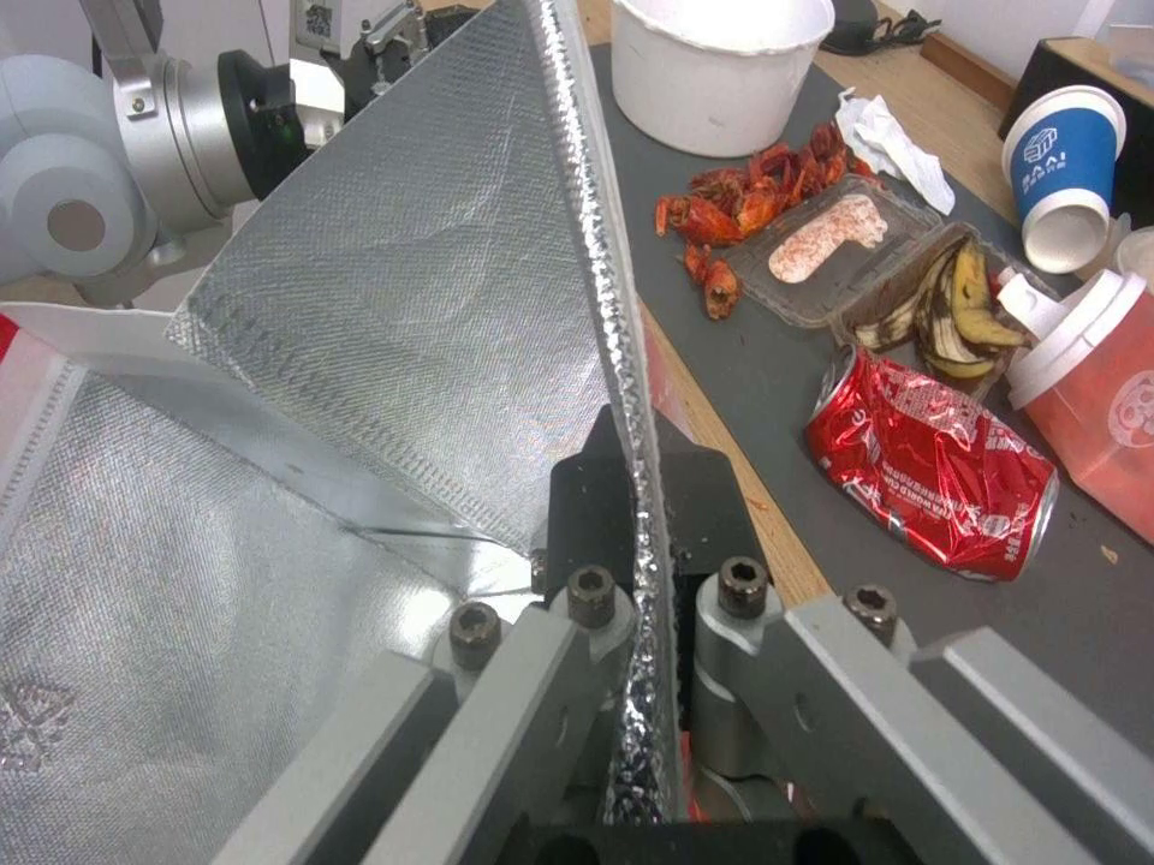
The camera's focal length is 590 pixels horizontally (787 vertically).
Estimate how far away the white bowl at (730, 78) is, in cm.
55.0
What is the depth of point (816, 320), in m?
0.439
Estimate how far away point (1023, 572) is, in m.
0.344
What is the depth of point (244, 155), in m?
0.356
